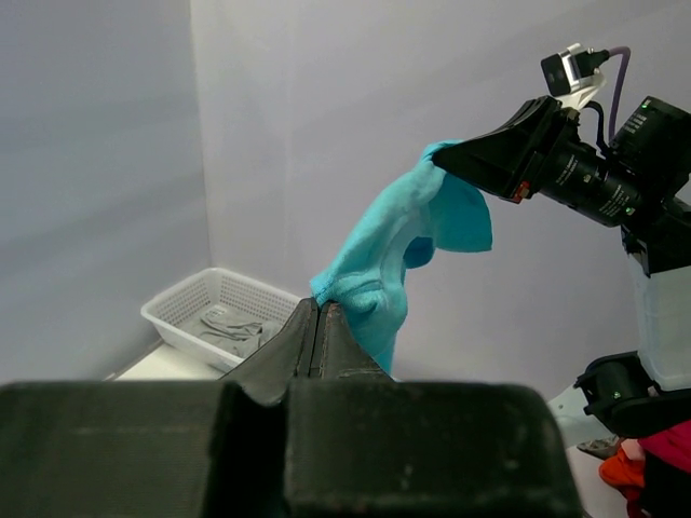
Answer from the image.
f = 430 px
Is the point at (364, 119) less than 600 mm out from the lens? no
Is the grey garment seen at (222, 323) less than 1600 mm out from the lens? yes
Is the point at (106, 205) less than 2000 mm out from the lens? yes
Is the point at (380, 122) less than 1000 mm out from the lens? yes
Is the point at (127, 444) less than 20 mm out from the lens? no
